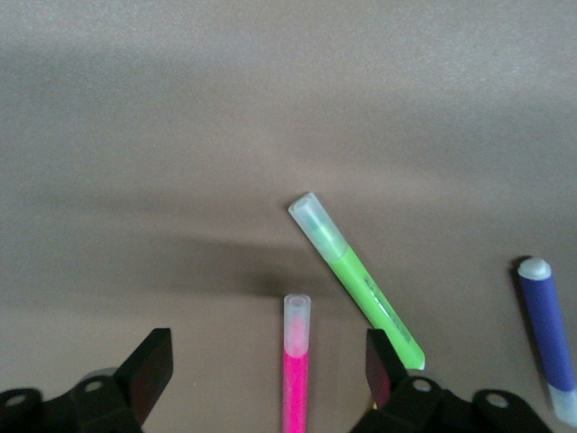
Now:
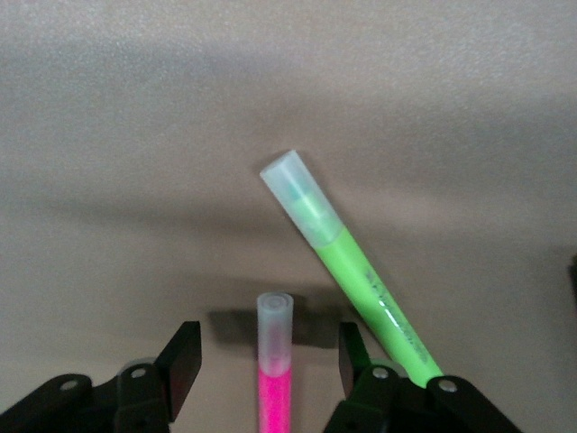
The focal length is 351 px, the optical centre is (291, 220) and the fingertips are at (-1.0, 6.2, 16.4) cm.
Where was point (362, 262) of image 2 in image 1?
[362, 271]
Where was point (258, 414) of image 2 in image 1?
[282, 385]
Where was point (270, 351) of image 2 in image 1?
[293, 338]
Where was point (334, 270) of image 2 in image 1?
[342, 277]
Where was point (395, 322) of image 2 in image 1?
[386, 313]
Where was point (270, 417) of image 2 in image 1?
[293, 389]
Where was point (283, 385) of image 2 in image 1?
[303, 363]
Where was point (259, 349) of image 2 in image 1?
[284, 336]
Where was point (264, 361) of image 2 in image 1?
[289, 345]
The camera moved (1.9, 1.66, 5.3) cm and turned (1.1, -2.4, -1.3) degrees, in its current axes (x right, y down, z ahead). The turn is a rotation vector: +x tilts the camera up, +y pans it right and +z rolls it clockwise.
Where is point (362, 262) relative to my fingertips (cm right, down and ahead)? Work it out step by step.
Same point in image 1: (362, 271)
Lens distortion: small
Corrected for the turn = (362, 271) rotated by (-1.1, 2.4, 1.3) degrees = (376, 280)
Parallax in y = 280 − 262 = 18 px
Pixels from centre = 280 − 220 = 60 px
Depth = (focal length × move down − pixels from centre × move ahead) ÷ parallax = (351 × 1.66 − 60 × 5.3) ÷ 18 = (582.66 − 318) ÷ 18 = 264.66 ÷ 18 = 14.7 cm
Right of the camera = (x − centre x) × depth ÷ focal length = (362 − 291) × 14.7 ÷ 351 = 3.0 cm
Down from the camera = (y − centre y) × depth ÷ focal length = (262 − 220) × 14.7 ÷ 351 = 1.8 cm
From the fingertips = (right, down, depth) − fingertips = (3.0, 1.8, 14.7) − (-1.0, 6.2, 16.4) = (4.0, -4.4, -1.7) cm
If I closed now, would that point be between the fingertips? no
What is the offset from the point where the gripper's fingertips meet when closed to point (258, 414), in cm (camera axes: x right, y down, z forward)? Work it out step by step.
Same point in image 1: (282, 385)
Lens distortion: small
Corrected for the turn = (282, 385) rotated by (-1.1, 2.4, 1.3) degrees = (293, 393)
Parallax in x = 293 − 258 = 35 px
Pixels from centre = 293 − 291 = 2 px
Depth = (focal length × move right − pixels from centre × move ahead) ÷ parallax = (351 × 1.9 − 2 × 5.3) ÷ 35 = (666.9 − 10.6) ÷ 35 = 656.3 ÷ 35 = 18.8 cm
Right of the camera ≈ -1.8 cm
Down from the camera ≈ 10.6 cm
From the fingertips = (right, down, depth) − fingertips = (-1.8, 10.6, 18.8) − (-1.0, 6.2, 16.4) = (-0.8, 4.4, 2.4) cm
If I closed now, would that point be between the fingertips? no
